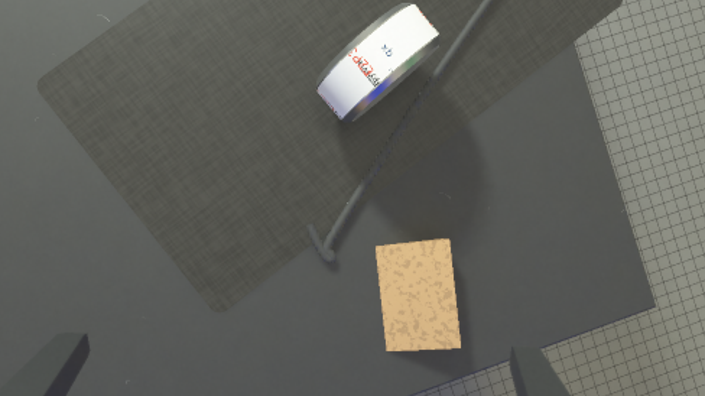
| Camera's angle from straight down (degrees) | 6° |
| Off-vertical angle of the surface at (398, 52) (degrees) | 86° |
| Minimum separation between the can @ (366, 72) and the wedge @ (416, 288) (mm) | 92 millimetres |
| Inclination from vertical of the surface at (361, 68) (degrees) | 63° |
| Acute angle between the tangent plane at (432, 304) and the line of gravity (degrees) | 65° |
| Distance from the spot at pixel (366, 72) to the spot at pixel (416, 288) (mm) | 160 millimetres |
